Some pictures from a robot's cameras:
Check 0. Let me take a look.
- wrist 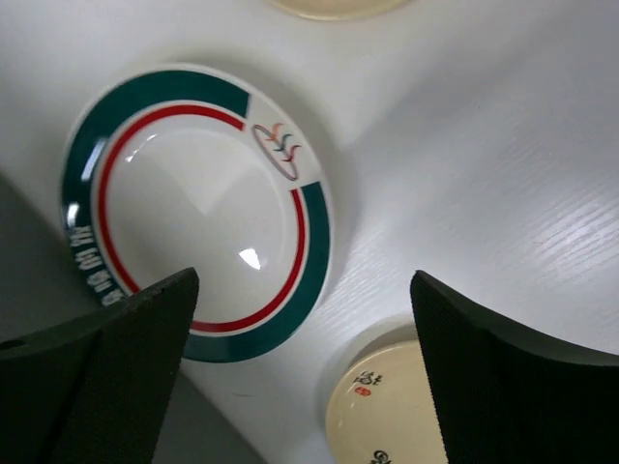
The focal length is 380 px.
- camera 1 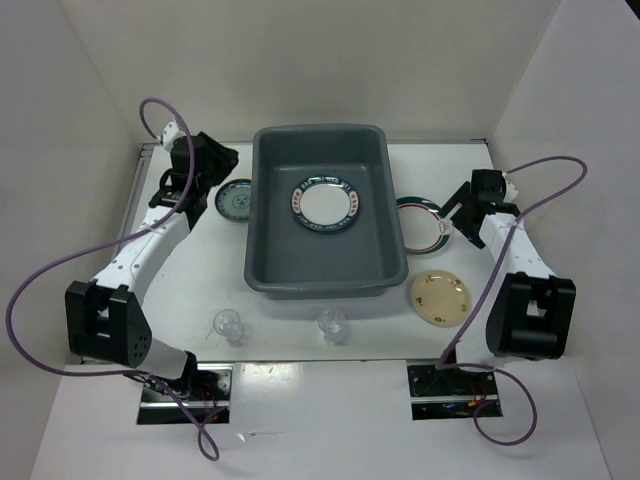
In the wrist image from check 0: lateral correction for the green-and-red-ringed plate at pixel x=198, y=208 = left
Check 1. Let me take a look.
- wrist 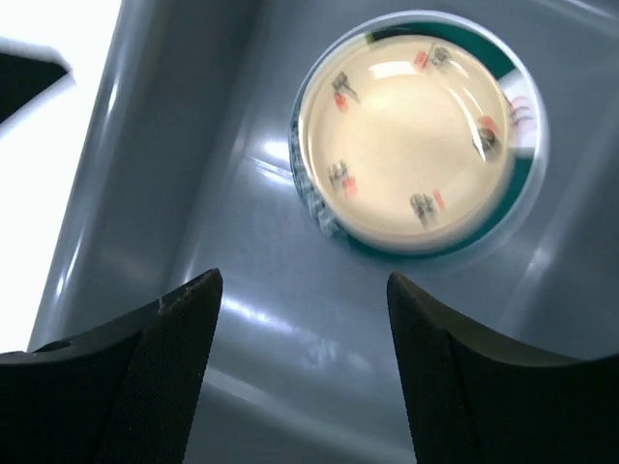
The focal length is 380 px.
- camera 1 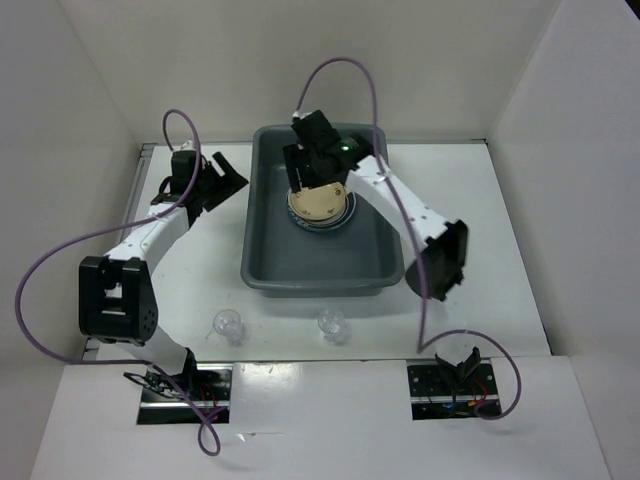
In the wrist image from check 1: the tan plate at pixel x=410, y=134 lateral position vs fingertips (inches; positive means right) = 3.1
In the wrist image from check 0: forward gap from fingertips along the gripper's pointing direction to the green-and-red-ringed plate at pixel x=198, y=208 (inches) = 3.8
